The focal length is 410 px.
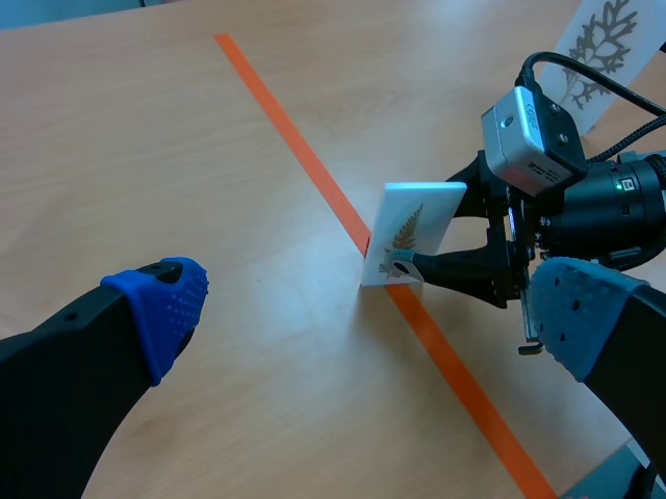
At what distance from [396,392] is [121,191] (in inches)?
11.85

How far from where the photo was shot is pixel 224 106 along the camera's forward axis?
1.481 feet

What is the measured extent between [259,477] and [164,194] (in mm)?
257

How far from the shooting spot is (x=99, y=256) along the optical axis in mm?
339

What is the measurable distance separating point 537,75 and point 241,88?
0.391 meters

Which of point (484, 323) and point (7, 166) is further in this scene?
point (7, 166)

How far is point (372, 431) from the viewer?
0.286 meters

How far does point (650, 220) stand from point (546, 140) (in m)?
0.080

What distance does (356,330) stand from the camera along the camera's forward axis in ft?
1.068

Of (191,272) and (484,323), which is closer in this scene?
(191,272)

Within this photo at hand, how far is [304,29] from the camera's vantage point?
0.550 m

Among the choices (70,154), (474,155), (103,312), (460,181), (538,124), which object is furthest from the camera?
(474,155)

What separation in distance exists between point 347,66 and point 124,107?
26.6 centimetres

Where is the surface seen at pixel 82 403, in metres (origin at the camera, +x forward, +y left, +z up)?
(0.074, 0.046, -0.027)

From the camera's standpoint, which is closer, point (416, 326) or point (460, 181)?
point (460, 181)

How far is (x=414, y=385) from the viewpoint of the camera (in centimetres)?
30.6

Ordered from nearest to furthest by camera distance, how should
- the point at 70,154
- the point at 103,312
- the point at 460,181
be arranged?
the point at 103,312
the point at 460,181
the point at 70,154

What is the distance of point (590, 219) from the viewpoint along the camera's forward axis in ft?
0.750

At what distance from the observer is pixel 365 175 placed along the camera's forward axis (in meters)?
0.416

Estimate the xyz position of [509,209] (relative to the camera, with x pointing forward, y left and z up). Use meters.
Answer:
(0.244, -0.103, 0.029)

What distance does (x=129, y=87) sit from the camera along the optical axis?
1.485 feet

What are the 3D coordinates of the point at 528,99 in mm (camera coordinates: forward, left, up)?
(210, -99, 82)

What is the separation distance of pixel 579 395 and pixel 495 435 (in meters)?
0.079
